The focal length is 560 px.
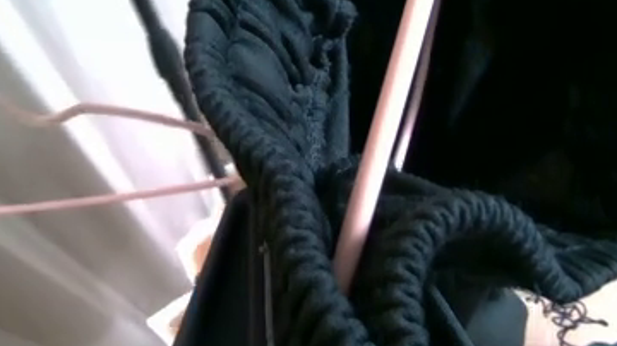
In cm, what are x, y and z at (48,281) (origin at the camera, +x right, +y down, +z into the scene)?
(-37.8, 15.8, 77.4)

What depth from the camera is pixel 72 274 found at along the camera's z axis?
833 mm

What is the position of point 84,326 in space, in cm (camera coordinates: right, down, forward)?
(-37.3, 25.7, 88.6)

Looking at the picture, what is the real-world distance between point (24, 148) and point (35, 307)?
9.19 inches

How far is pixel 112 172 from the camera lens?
0.899 meters

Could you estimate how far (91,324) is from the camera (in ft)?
2.959

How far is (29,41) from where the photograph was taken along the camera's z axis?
67.6 cm

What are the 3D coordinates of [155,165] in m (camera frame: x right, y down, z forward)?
(-0.291, -0.014, 1.051)

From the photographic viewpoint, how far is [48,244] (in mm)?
766

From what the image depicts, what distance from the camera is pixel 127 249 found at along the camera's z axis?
3.242ft

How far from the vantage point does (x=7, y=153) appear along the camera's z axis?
66.9cm

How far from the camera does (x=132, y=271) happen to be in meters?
1.016

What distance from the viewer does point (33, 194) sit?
720mm
